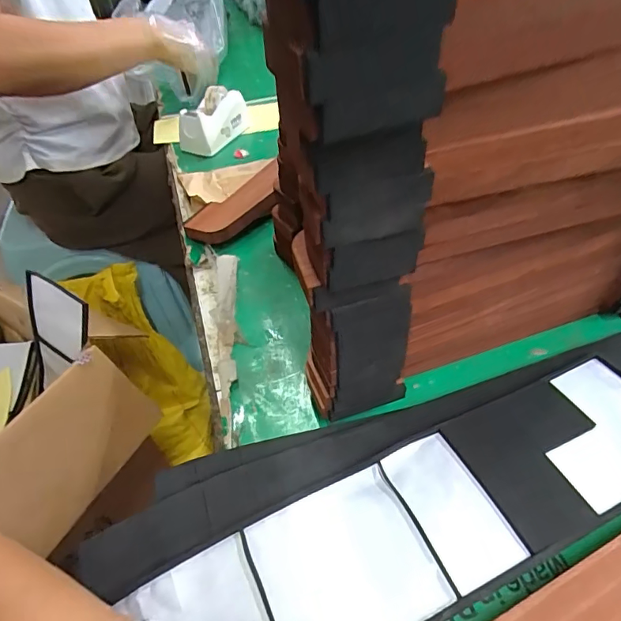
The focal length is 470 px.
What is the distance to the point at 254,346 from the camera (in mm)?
416

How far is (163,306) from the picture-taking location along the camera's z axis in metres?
1.038

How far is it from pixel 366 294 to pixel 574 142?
12.8 cm

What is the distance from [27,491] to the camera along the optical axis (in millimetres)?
467

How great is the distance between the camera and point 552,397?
0.344 meters

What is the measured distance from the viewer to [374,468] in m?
0.313

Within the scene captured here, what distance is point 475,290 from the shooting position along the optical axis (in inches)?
12.41

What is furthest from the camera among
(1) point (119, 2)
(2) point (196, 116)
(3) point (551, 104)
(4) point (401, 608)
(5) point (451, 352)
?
(1) point (119, 2)

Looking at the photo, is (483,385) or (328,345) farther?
(483,385)

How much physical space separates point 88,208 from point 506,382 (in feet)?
2.451

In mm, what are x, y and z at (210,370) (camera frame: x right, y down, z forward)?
(-87, 52, 406)

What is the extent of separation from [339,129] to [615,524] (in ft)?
0.931

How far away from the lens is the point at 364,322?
27.2cm

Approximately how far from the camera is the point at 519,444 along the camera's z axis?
0.318 metres

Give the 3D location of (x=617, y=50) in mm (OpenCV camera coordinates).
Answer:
(135, -114, 205)

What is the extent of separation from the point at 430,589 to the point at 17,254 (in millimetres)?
927

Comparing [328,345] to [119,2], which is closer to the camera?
[328,345]

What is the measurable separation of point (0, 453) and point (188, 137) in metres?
0.473

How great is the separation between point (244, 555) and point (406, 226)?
21.9cm

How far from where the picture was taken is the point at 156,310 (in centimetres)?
103.0

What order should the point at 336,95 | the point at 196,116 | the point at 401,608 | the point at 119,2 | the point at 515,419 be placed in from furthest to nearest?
the point at 119,2 → the point at 196,116 → the point at 515,419 → the point at 401,608 → the point at 336,95

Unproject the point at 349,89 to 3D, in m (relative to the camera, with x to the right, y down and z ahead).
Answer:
(0.013, -0.074, 0.155)
